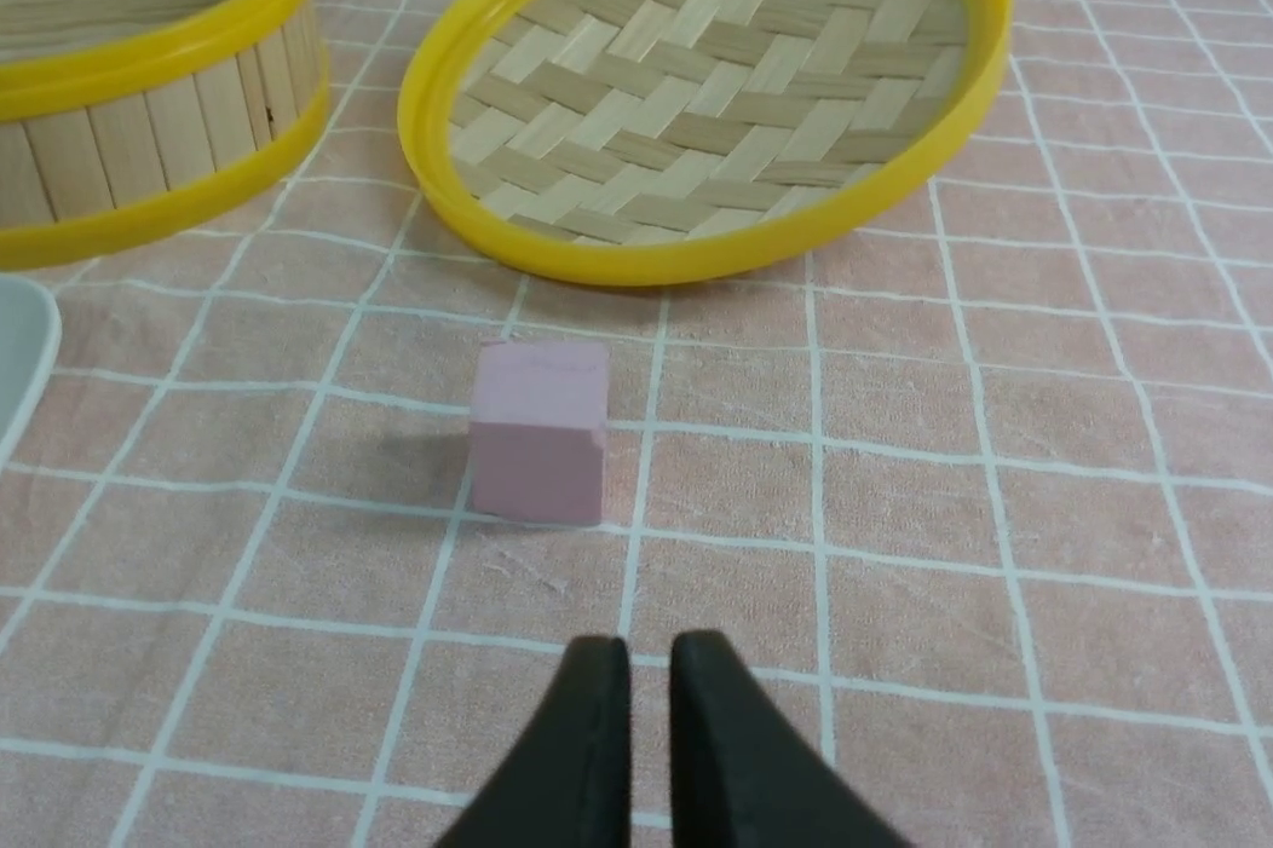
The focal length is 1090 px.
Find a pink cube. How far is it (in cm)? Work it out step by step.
Pixel: (543, 380)
Edges: (534, 521), (542, 342)
Apparent size = √((542 - 534)² + (521 - 342)²) = 179 px
Real size ≈ 4.8 cm
Depth = focal length · real size / apparent size = 1090 · 4.8 / 179 = 29.2 cm
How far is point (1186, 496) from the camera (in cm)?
30.6
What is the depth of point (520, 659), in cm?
26.0
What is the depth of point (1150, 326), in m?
0.36
